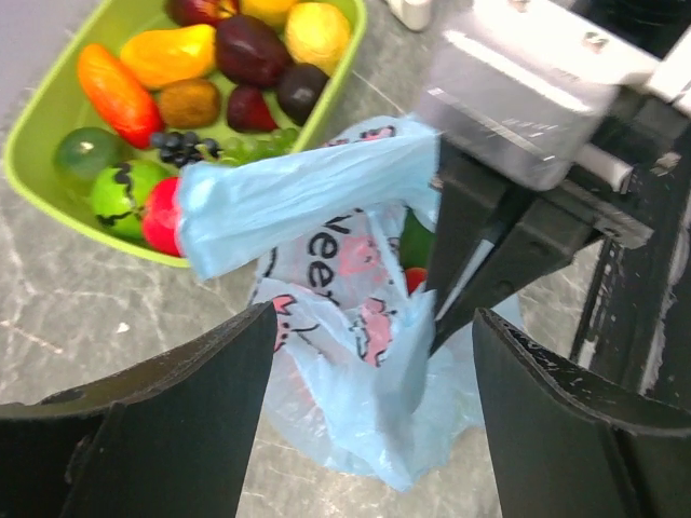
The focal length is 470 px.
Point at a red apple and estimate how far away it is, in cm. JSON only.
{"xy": [163, 210], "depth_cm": 39.9}
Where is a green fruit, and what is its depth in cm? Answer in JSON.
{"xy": [125, 182], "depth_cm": 43.4}
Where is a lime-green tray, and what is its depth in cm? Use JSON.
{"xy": [58, 112], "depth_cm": 48.8}
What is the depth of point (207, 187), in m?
0.219
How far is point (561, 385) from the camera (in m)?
0.085
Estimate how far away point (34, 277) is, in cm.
50.0
